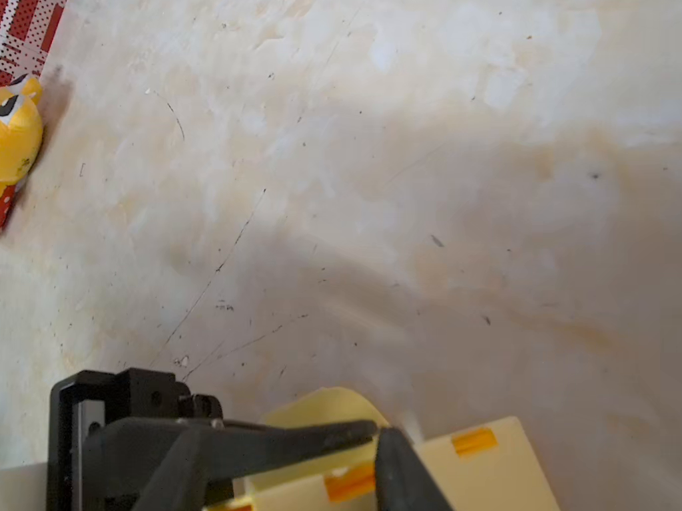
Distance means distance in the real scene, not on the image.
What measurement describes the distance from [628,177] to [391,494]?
127 millimetres

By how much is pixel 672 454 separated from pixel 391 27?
18.8 cm

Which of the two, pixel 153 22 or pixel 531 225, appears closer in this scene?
pixel 531 225

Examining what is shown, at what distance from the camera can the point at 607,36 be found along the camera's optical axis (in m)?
0.17

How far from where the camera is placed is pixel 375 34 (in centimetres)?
22.6

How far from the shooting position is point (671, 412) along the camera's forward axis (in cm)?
14.5

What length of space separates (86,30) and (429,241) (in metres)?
0.50

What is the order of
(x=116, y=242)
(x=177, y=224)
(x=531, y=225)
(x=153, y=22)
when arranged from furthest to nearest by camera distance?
(x=153, y=22)
(x=116, y=242)
(x=177, y=224)
(x=531, y=225)

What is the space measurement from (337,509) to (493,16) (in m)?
0.18

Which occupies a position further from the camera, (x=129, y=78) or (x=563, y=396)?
(x=129, y=78)

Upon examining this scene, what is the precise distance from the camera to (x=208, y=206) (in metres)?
0.28

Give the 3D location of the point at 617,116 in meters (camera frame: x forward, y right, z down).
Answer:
(0.162, 0.092, -0.045)

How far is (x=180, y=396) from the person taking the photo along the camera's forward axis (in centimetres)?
18.9

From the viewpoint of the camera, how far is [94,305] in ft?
1.13

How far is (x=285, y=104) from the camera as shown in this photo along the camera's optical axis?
255 millimetres

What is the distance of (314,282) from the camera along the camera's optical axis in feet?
0.73

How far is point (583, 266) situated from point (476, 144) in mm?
58

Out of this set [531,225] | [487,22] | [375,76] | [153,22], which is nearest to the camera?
[531,225]

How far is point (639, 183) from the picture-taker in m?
0.16

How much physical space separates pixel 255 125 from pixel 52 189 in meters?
0.31

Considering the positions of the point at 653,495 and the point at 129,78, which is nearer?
the point at 653,495

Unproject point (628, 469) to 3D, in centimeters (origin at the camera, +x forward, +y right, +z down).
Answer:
(14.9, 8.1, 5.7)

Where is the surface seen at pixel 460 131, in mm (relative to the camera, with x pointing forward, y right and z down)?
(192, 48, -49)
